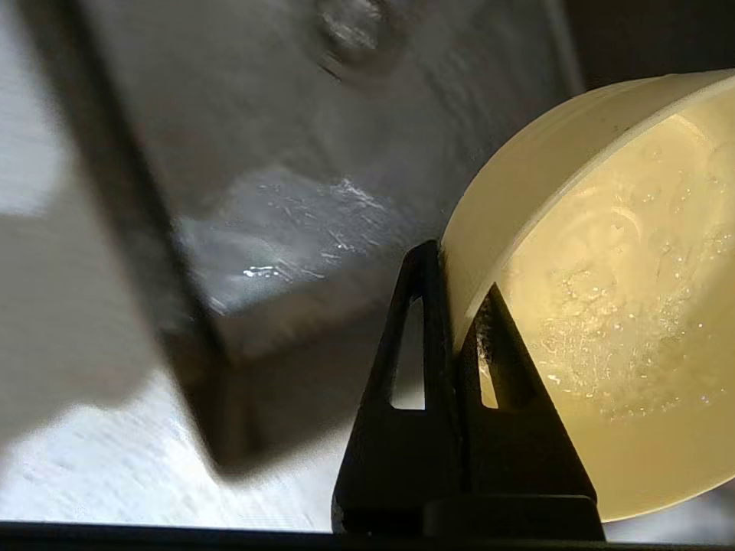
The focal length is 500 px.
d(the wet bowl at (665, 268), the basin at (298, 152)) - 38.9 centimeters.
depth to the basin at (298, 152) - 48.7 centimeters.
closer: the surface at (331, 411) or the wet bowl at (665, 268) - The wet bowl at (665, 268).
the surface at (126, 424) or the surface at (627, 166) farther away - The surface at (126, 424).
